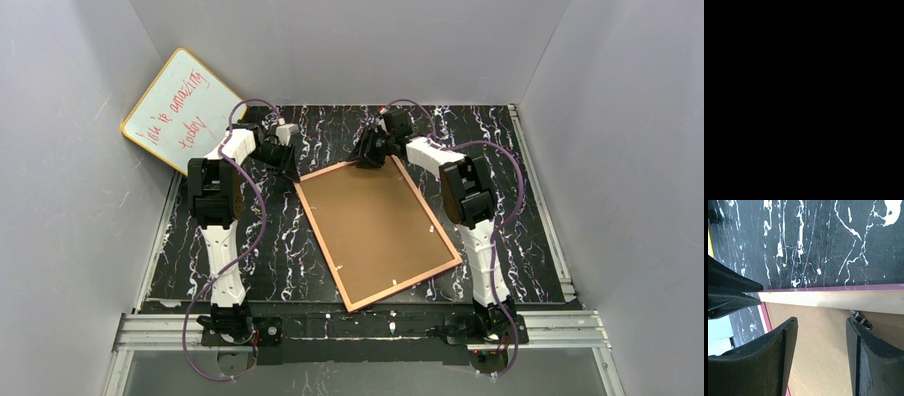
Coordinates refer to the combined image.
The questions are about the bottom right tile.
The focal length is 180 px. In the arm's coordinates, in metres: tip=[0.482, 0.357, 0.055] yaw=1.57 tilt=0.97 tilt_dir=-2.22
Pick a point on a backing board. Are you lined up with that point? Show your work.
Backing board: at (820, 355)
Where the gripper would land, going straight down: (839, 313)
Gap right in the image ≈ -0.033 m
Gap up in the image ≈ -0.066 m
Image right, in the arm's axes = (cos(yaw), sin(yaw)) = (cos(1.57), sin(1.57)) = (0.001, 1.000)
Image up, in the arm's axes = (-sin(yaw), cos(yaw)) = (-1.000, 0.001)
Move = gap right * image right + gap up * image up = -0.033 * (0.001, 1.000) + (-0.066) * (-1.000, 0.001) = (0.066, -0.033) m
Target = tip + move = (0.482, 0.357) + (0.066, -0.033) = (0.548, 0.324) m
Length of the move = sqrt(0.066^2 + (-0.033)^2) = 0.074 m
Lined up (within 0.02 m)? 0.074 >= 0.02, so no
